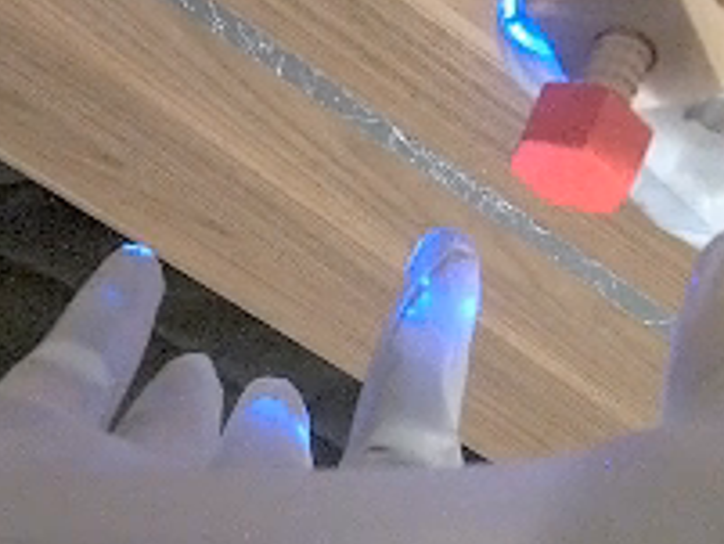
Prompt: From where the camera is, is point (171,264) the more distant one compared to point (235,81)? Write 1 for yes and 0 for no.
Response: 1

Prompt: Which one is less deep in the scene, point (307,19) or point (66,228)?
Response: Point (307,19)

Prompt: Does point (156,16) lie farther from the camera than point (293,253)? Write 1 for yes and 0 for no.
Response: 0

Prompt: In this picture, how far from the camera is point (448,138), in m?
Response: 0.404m

